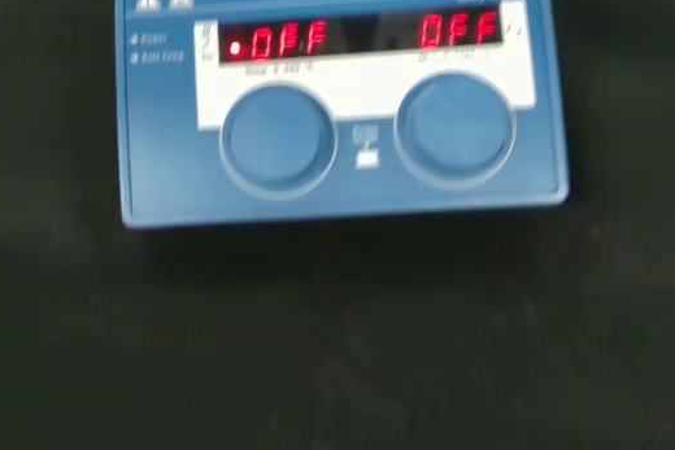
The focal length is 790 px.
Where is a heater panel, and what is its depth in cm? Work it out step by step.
Location: (338, 177)
Opposite edges: (116, 39), (550, 14)
Size in pixels = sqrt((550 - 116)^2 + (39 - 14)^2) = 435 px
True size ≈ 16.1 cm
Depth = focal length * true size / size in pixels = 790 * 16.1 / 435 = 29.2 cm
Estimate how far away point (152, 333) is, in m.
0.285
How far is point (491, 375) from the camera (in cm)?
27.2
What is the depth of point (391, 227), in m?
0.297
